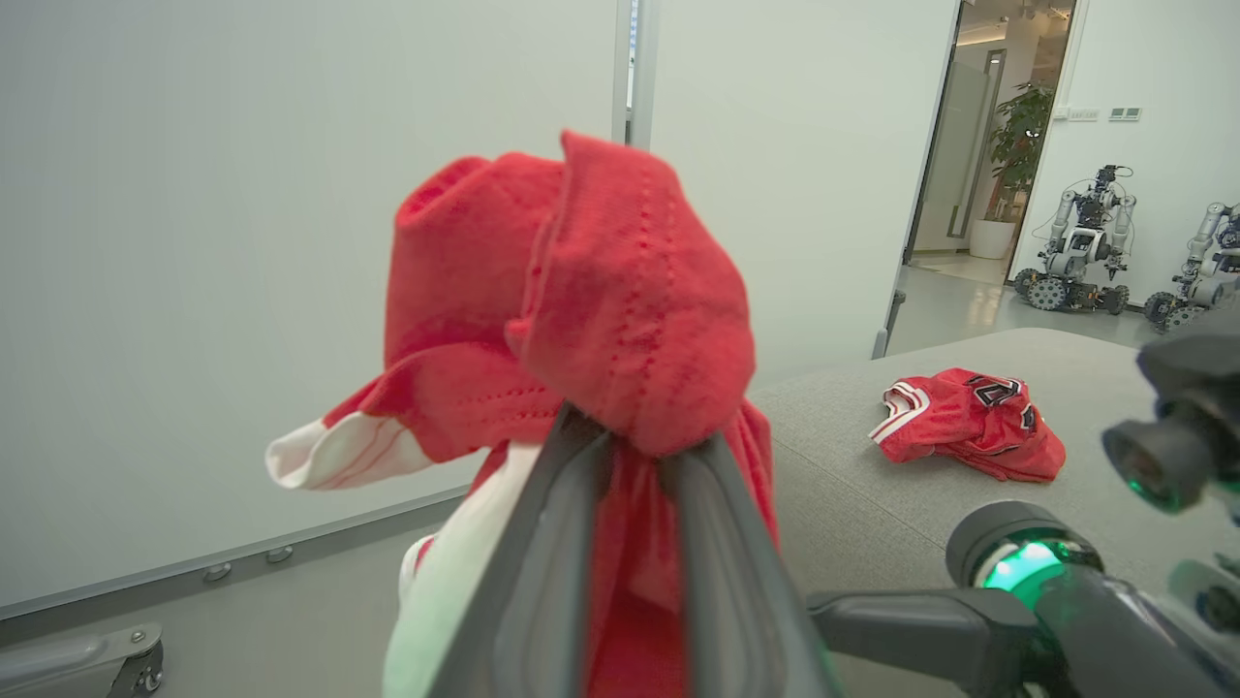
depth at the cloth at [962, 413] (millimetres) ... 493
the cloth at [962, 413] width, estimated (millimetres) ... 97
